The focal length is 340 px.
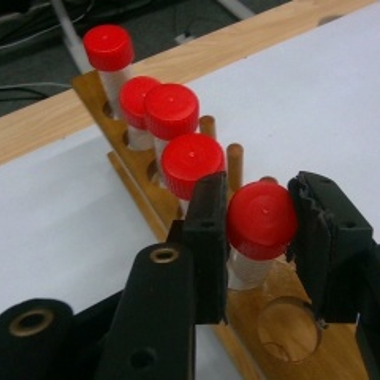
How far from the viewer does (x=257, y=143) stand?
289 millimetres

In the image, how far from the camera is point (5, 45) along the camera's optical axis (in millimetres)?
1682

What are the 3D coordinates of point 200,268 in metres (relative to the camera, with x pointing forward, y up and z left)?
(0.076, -0.017, -0.002)

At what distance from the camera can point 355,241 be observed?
2.72 inches

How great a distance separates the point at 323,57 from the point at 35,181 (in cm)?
30.0

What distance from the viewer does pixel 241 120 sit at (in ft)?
1.007

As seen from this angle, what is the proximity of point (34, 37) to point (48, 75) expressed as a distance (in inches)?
13.32

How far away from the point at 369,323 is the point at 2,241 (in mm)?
265

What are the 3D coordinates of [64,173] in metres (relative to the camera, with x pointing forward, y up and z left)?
(0.300, 0.014, 0.104)

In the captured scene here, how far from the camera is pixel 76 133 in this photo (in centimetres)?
32.8

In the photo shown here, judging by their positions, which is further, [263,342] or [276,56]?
[276,56]

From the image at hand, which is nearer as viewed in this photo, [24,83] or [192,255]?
[192,255]

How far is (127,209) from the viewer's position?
268mm

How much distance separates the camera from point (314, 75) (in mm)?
331

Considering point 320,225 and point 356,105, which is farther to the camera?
point 356,105

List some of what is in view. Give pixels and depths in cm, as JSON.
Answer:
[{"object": "wooden rack", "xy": [306, 348], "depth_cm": 11.5}, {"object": "tube", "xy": [260, 221], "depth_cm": 8.6}]

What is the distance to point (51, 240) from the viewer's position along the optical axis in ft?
0.863
